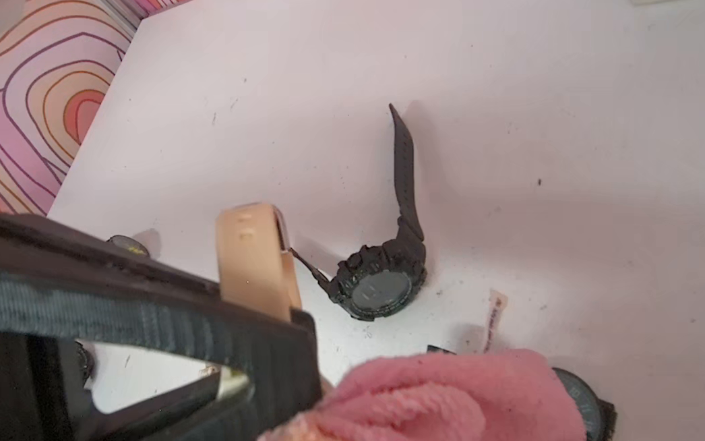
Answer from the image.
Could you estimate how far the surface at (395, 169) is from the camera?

Depth: 0.321 m.

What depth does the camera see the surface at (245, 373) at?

0.091 m, roughly.

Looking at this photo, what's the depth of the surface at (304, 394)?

Roughly 0.094 m.

